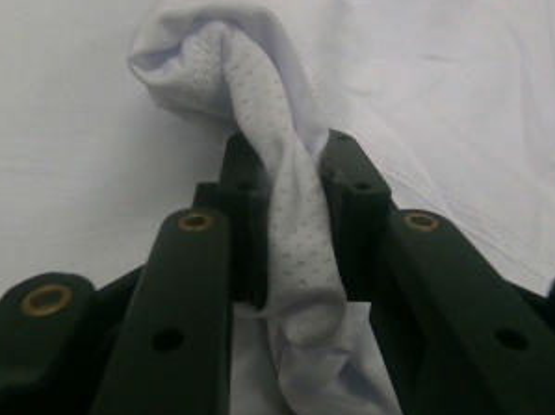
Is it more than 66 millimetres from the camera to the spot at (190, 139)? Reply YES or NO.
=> YES
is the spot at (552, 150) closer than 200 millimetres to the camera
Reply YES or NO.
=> YES
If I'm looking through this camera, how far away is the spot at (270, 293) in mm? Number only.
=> 80
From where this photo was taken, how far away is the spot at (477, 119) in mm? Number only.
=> 120
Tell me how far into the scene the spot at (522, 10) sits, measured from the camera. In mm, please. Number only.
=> 136
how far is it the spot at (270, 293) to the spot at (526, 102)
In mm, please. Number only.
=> 101
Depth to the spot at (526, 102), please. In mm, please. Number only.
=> 125
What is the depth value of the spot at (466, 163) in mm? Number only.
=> 115
